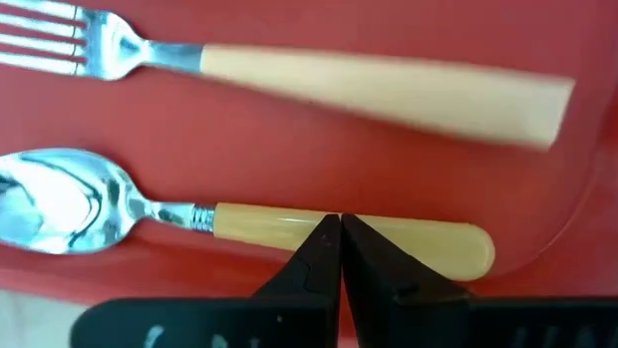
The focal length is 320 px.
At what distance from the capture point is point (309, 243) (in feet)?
0.262

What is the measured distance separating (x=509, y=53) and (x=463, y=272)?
0.089 meters

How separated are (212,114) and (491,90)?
0.114 meters

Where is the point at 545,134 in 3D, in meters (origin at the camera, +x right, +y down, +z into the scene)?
(0.088, -0.015, 0.117)

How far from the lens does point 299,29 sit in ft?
0.432

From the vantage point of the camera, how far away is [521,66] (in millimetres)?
123

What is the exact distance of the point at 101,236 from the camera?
151 millimetres

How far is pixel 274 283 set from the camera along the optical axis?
6.1 centimetres

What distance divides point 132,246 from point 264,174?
0.251 feet

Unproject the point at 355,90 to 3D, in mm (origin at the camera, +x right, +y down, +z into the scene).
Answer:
(18, -33, 127)

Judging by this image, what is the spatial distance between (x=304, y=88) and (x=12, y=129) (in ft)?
0.480

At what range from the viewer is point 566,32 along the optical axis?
0.121 m

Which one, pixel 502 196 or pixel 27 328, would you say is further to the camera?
pixel 27 328

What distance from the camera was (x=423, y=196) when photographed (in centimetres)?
13.7

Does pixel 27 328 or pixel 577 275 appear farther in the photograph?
pixel 27 328

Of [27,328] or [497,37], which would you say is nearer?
[497,37]

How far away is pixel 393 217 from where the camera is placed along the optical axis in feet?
0.445

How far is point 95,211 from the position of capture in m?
0.150

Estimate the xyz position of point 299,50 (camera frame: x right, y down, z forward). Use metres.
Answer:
(-0.004, -0.050, 0.132)

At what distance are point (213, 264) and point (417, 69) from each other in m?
0.122

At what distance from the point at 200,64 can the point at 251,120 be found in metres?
0.031
